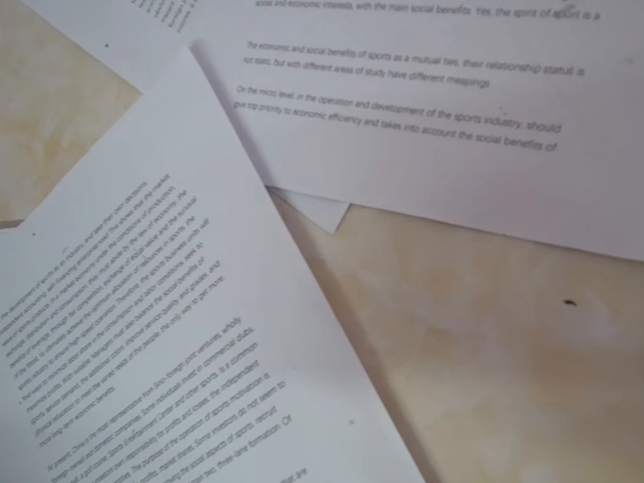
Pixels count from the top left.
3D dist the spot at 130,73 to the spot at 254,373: 6.4 inches
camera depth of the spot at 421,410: 5.5 inches
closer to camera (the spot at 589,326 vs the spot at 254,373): The spot at 589,326
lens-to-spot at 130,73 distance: 8.9 inches
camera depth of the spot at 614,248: 4.8 inches
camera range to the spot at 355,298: 6.2 inches
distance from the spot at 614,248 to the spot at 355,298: 3.6 inches
